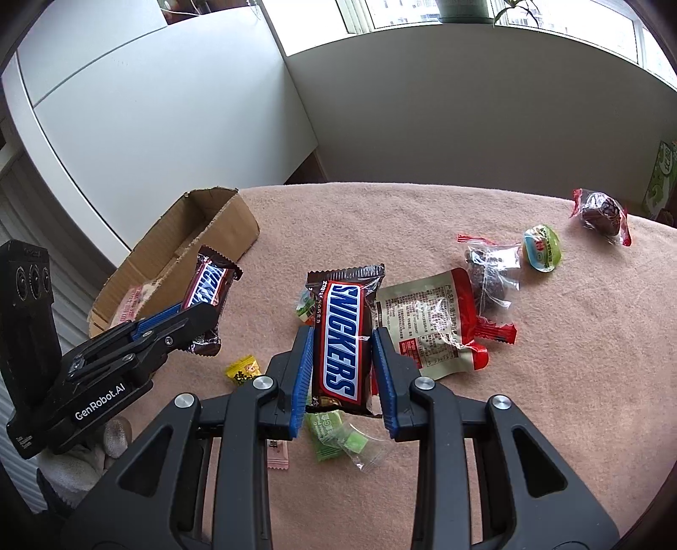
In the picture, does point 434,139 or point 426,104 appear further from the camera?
point 434,139

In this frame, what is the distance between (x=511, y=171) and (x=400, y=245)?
0.59 meters

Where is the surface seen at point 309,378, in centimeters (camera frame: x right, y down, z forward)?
(-1.2, 4.5, 9.9)

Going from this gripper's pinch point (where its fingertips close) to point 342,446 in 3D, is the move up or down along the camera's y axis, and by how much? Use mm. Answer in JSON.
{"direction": "down", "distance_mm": 75}

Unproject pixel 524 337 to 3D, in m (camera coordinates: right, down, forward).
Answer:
(0.131, 0.050, 0.145)

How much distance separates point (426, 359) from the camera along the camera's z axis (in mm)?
154

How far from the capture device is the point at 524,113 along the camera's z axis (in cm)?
43.3

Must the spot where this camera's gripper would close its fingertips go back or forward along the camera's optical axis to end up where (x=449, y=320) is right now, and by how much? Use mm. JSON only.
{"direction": "forward", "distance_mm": 33}

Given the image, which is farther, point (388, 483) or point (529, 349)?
point (529, 349)

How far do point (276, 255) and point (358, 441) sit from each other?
0.659 feet

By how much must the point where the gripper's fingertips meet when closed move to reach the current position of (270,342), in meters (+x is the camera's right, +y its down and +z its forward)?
(-0.060, 0.028, 0.080)

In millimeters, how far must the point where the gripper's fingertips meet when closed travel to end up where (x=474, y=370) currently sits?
95

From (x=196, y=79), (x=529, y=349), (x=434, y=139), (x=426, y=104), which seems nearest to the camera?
(x=529, y=349)

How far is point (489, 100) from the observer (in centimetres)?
45.5

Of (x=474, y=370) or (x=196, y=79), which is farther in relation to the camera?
(x=196, y=79)

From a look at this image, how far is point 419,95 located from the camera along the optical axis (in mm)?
530

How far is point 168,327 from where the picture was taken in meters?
0.12

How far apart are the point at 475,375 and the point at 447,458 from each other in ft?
0.39

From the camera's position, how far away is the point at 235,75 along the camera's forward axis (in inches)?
17.64

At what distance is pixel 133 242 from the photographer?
0.34 meters

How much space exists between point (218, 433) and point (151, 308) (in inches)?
7.98

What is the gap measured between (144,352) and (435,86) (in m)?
0.70

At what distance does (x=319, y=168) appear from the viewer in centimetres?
84.8

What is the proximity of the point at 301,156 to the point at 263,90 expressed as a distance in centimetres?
24.0

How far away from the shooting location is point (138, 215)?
1.124ft

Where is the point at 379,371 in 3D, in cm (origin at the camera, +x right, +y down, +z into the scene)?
(1.5, 4.0, 9.3)

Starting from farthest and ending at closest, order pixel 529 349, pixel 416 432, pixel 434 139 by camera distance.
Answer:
pixel 434 139, pixel 529 349, pixel 416 432
